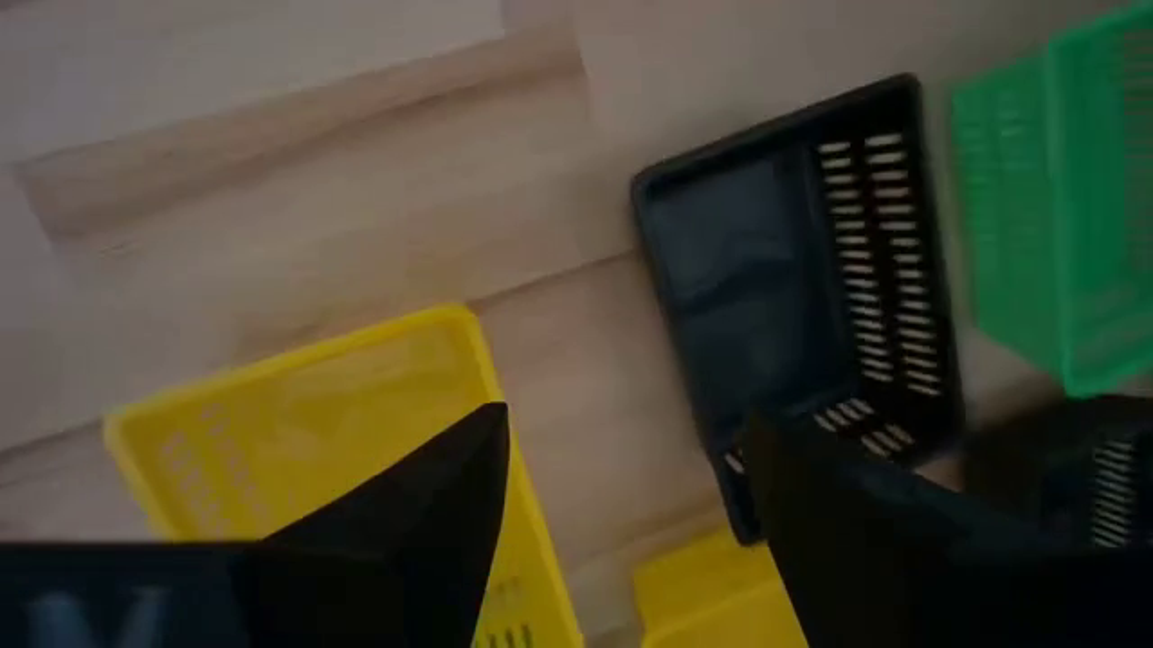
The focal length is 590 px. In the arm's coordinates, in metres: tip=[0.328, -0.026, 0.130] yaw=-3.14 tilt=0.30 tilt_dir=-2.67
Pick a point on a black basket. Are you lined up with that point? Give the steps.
Black basket: pixel (786, 218)
Going straight down, the gripper lands at: (516, 305)
Error right in the image ≈ 0.118 m
Error up in the image ≈ 0.035 m
Image right, in the arm's axes = (cos(yaw), sin(yaw)) = (cos(-3.14), sin(-3.14)) = (-1.000, -0.002)
Image up, in the arm's axes = (-sin(yaw), cos(yaw)) = (0.002, -1.000)
Move = error right × image right + error up × image up = 0.118 × (-1.000, -0.002) + 0.035 × (0.002, -1.000) = (-0.118, -0.035) m
New position = tip + move = (0.328, -0.026) + (-0.118, -0.035) = (0.210, -0.061) m
Length of the move = √((-0.118)² + (-0.035)²) = 0.123 m
Lined up (within 0.02 m)? 0.123 ≥ 0.02, so no
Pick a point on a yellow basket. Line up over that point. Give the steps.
Yellow basket: pixel (254, 443)
Going straight down, the gripper lands at: (516, 305)
Error right in the image ≈ -0.107 m
Error up in the image ≈ -0.052 m
Image right, in the arm's axes = (cos(yaw), sin(yaw)) = (cos(-3.14), sin(-3.14)) = (-1.000, -0.002)
Image up, in the arm's axes = (-sin(yaw), cos(yaw)) = (0.002, -1.000)
Move = error right × image right + error up × image up = -0.107 × (-1.000, -0.002) + (-0.052) × (0.002, -1.000) = (0.107, 0.052) m
New position = tip + move = (0.328, -0.026) + (0.107, 0.052) = (0.435, 0.026) m
Length of the move = √(0.107² + 0.052²) = 0.119 m
Lined up already (within 0.02 m)? 0.119 ≥ 0.02, so no
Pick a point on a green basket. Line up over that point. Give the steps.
Green basket: pixel (1054, 114)
Going straight down, the gripper lands at: (516, 305)
Error right in the image ≈ 0.194 m
Error up in the image ≈ 0.075 m
Image right, in the arm's axes = (cos(yaw), sin(yaw)) = (cos(-3.14), sin(-3.14)) = (-1.000, -0.002)
Image up, in the arm's axes = (-sin(yaw), cos(yaw)) = (0.002, -1.000)
Move = error right × image right + error up × image up = 0.194 × (-1.000, -0.002) + 0.075 × (0.002, -1.000) = (-0.194, -0.075) m
New position = tip + move = (0.328, -0.026) + (-0.194, -0.075) = (0.134, -0.101) m
Length of the move = √((-0.194)² + (-0.075)²) = 0.208 m
Lined up already (within 0.02 m)? 0.208 ≥ 0.02, so no
